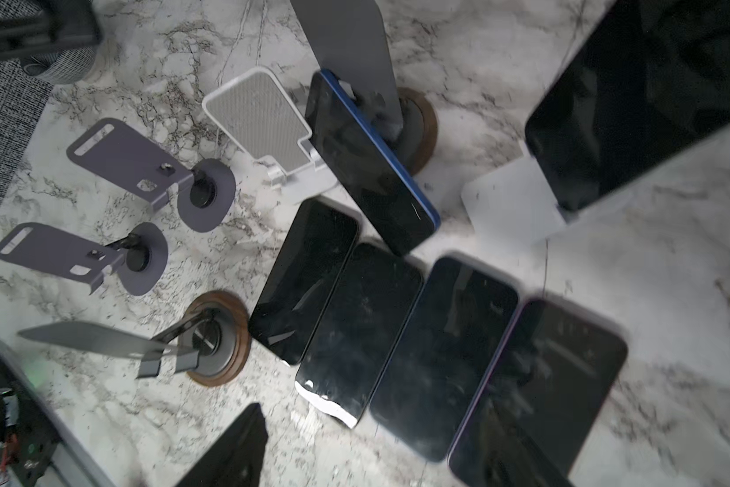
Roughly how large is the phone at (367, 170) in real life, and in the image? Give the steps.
Actual span ~ 14.3 cm
Endpoints: (309, 91), (421, 241)
Span in the image = sqrt((421 - 309)**2 + (241 - 91)**2) = 187 px
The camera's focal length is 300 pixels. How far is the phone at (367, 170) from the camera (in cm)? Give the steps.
Distance = focal length * actual span / span in the image = 300 * 14.3 / 187 = 22.9 cm
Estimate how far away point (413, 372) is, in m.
0.247
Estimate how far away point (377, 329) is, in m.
0.261
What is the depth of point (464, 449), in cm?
22.8
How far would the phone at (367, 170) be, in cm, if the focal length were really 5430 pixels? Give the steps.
Distance = focal length * actual span / span in the image = 5430 * 14.3 / 187 = 415.2 cm
